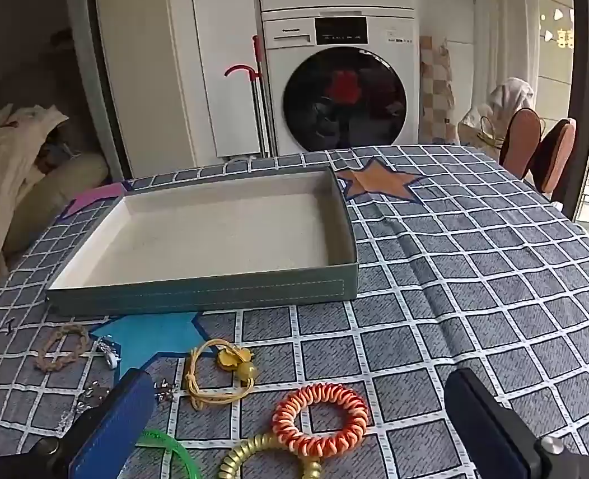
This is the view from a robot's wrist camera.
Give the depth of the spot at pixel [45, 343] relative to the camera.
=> 9.9 inches
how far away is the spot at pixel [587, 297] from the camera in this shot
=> 9.3 inches
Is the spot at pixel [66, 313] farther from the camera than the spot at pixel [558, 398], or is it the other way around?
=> The spot at pixel [66, 313]
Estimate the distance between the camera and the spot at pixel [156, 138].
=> 43.4 inches
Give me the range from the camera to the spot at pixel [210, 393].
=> 8.2 inches
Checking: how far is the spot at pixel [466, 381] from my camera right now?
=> 3.3 inches
